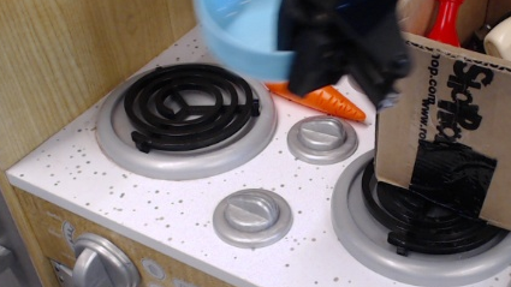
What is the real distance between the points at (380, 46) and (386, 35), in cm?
0.7
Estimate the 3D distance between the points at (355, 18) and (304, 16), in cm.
3.5
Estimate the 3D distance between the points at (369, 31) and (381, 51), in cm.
1.0
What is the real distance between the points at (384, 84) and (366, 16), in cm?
2.9
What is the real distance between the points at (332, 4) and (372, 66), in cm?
3.3
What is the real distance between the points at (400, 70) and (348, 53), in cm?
3.1
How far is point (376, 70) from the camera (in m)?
0.312
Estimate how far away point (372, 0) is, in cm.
30.4
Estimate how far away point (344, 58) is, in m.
0.313
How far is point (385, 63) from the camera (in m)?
0.291
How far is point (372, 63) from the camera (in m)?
0.313
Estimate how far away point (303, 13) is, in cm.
32.3
